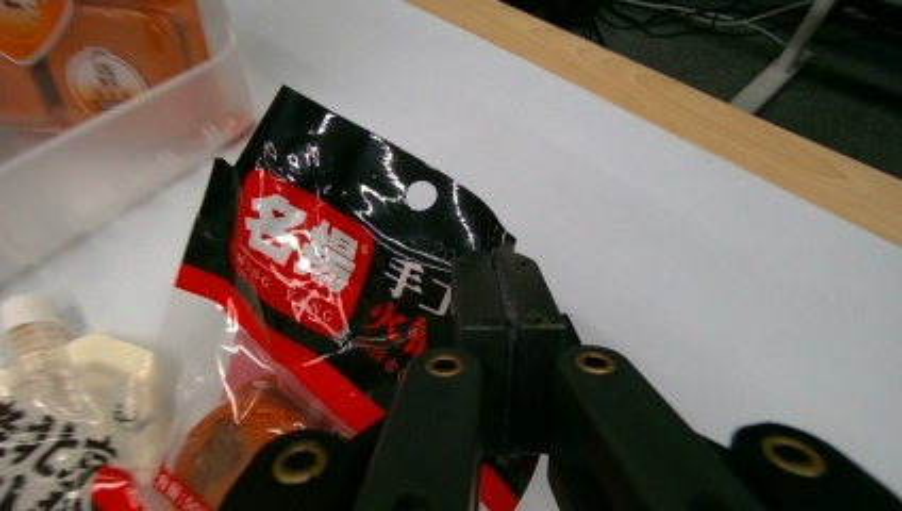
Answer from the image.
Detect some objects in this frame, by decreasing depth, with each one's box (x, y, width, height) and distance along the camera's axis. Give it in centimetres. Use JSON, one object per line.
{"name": "orange food package", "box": [0, 0, 208, 130], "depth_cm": 21.8}
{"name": "clear plastic bin", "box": [0, 0, 253, 283], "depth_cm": 19.8}
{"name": "orange food package", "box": [174, 379, 145, 130], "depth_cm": 12.9}

